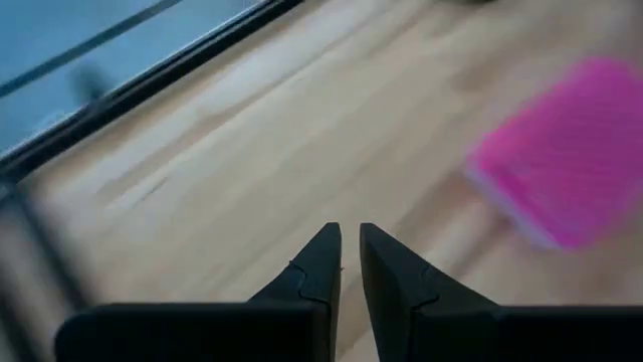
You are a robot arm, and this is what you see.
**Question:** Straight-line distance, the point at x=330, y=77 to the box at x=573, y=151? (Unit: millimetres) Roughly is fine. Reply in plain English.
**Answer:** Somewhere around 268 millimetres.

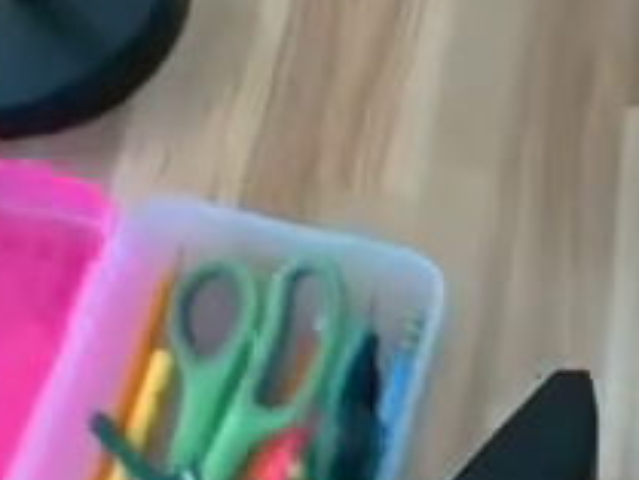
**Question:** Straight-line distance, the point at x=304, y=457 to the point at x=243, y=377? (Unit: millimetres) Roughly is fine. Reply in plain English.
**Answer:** Somewhere around 42 millimetres.

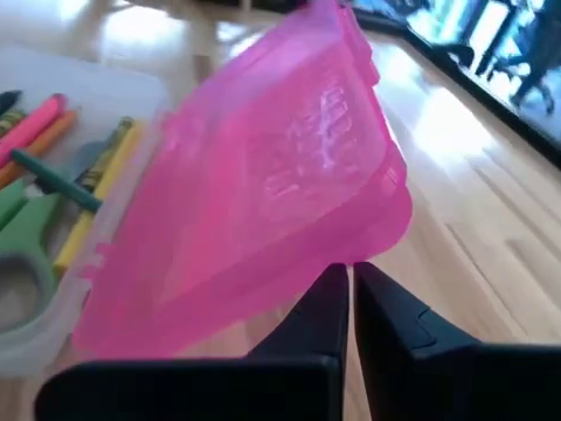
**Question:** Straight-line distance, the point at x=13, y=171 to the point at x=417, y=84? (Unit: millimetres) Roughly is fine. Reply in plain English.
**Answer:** Somewhere around 522 millimetres.

